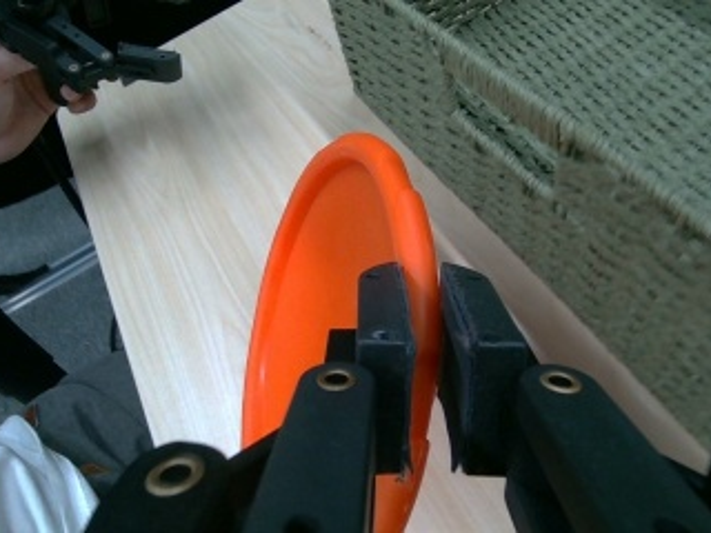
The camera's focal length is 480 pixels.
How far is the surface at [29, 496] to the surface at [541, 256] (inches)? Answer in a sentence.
The Euclidean distance from the surface at [29, 496] to the surface at [541, 256] measures 15.2 inches.
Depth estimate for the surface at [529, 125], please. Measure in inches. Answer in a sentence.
The range from the camera to the surface at [529, 125] is 8.1 inches.
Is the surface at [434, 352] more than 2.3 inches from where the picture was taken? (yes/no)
yes
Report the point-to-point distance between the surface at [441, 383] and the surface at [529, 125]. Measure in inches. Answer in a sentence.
The surface at [441, 383] and the surface at [529, 125] sit about 6.1 inches from each other.
